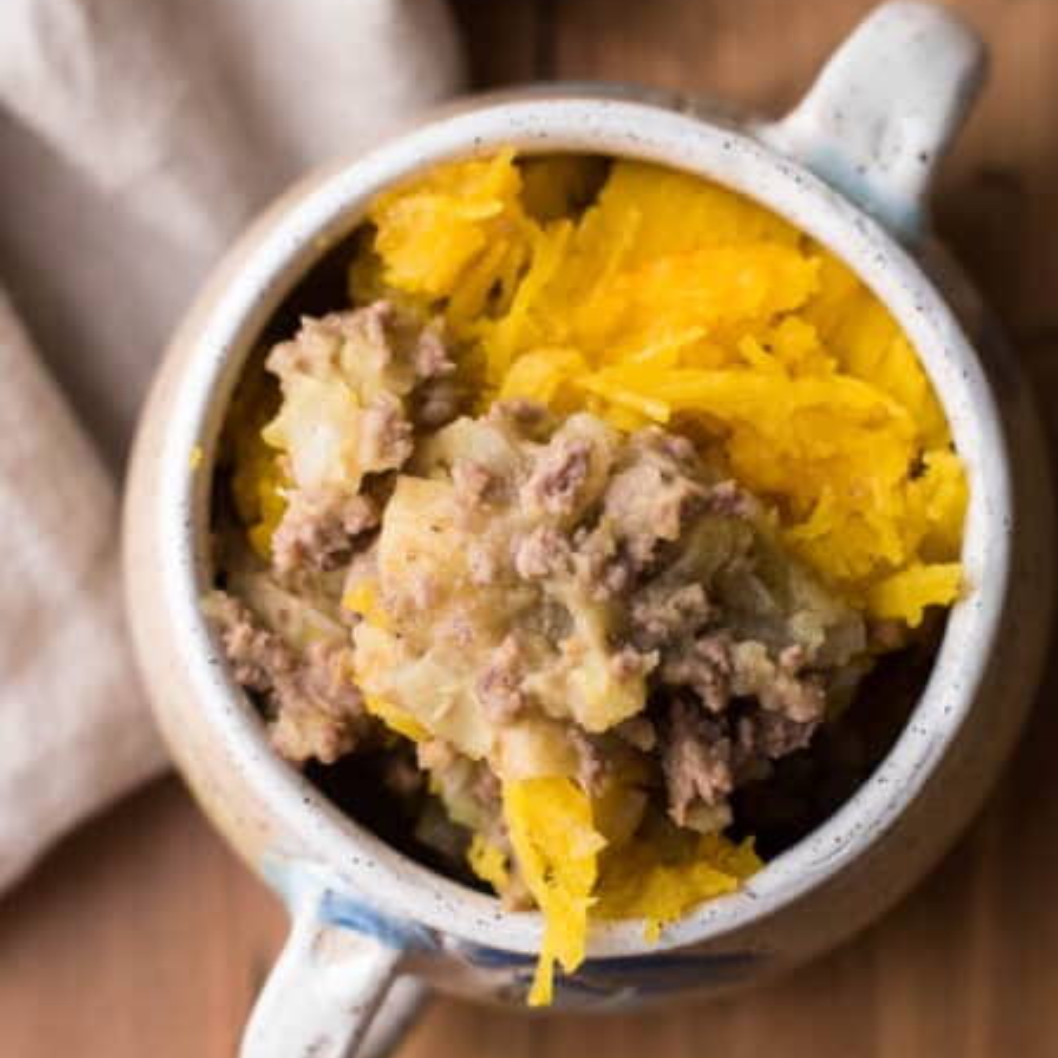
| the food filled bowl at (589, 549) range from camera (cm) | 44.9 |
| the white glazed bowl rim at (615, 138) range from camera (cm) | 48.4 |
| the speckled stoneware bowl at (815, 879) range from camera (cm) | 47.3 |
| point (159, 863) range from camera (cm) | 57.6 |
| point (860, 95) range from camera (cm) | 49.5 |
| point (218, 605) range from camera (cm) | 47.8 |
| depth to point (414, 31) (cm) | 55.5 |
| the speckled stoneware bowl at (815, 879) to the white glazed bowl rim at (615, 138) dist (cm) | 10.1 |
